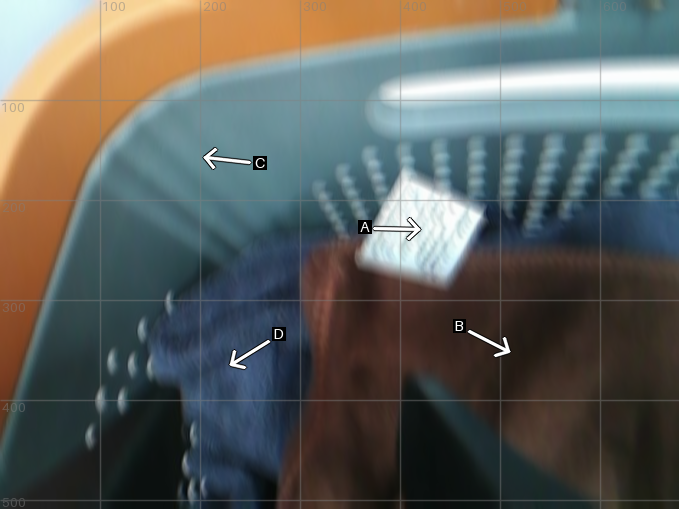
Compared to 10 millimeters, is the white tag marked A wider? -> Yes.
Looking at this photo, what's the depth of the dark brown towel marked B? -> 178 millimeters.
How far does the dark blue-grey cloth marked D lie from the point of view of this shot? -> 189 millimeters.
